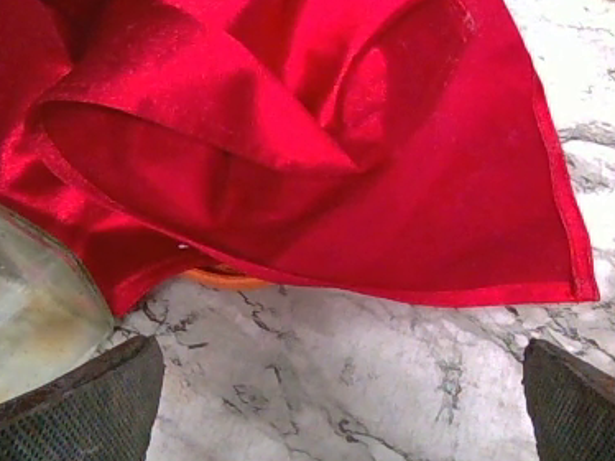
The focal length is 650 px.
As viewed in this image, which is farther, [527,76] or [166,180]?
[527,76]

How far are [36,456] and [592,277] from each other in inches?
8.48

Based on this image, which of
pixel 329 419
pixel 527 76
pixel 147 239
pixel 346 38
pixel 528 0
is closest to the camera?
pixel 329 419

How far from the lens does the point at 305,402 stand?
0.727ft

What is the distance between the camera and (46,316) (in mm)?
201

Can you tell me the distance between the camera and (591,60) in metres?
0.33

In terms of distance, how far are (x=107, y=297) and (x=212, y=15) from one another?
0.353ft

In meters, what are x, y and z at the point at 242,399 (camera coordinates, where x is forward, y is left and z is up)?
(0.223, 0.023, -0.059)

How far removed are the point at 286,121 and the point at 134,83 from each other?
0.05 m

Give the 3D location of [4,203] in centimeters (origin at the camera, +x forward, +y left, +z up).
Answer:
(23.3, 10.6, 0.9)

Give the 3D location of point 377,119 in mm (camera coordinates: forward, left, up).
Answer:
(250, -27, 42)

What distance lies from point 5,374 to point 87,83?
0.308 ft

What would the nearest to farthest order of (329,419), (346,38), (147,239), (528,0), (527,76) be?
(329,419)
(147,239)
(346,38)
(527,76)
(528,0)

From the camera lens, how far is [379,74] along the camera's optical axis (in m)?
0.26

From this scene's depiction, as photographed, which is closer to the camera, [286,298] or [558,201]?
[286,298]

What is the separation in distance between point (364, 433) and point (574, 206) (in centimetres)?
13.5

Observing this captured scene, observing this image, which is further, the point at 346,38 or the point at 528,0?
the point at 528,0

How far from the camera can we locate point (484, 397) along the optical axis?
0.22 m

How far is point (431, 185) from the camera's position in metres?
0.27

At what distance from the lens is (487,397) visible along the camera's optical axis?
0.22m

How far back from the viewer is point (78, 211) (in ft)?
0.79

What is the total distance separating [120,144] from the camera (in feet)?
0.80

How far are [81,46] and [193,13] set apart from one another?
5.7 cm
